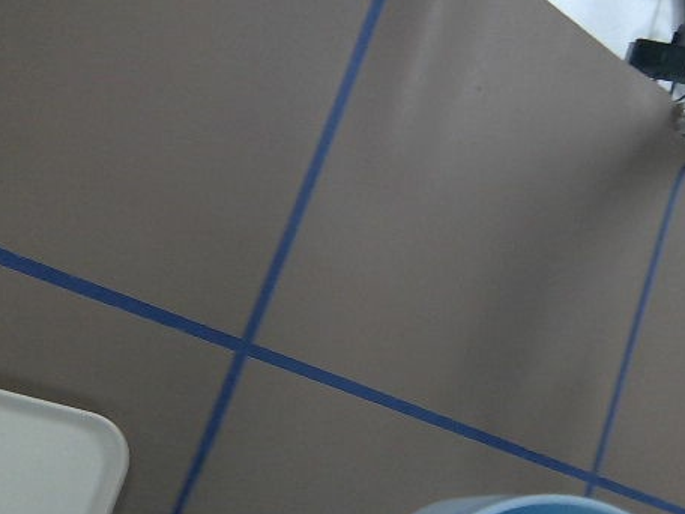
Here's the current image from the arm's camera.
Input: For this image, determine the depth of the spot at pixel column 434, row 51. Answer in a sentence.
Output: It's about 23.9 in away.
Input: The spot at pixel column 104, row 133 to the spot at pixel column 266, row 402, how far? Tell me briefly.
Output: Roughly 8.8 in in a straight line.
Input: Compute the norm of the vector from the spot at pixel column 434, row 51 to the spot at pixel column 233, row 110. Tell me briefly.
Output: Close to 7.7 in.
